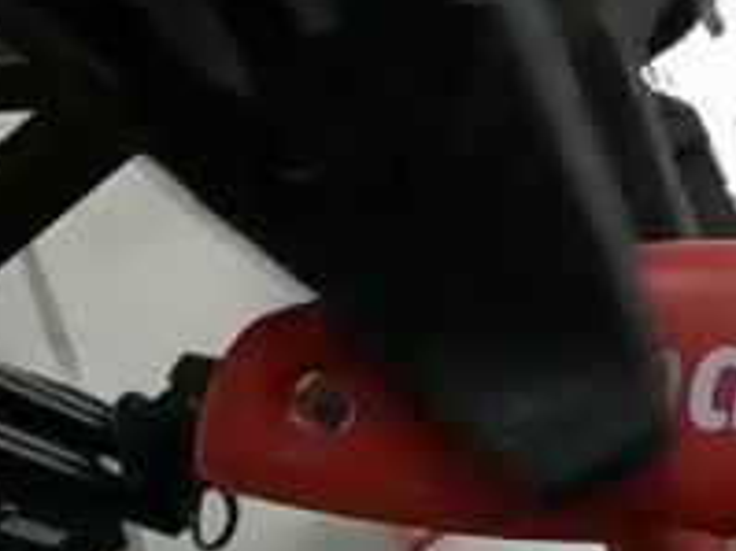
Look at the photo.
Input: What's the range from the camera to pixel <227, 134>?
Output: About 98 mm.
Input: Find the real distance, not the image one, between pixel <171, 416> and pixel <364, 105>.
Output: Roughly 728 mm in a straight line.
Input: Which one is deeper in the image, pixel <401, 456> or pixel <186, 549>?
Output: That would be pixel <186, 549>.
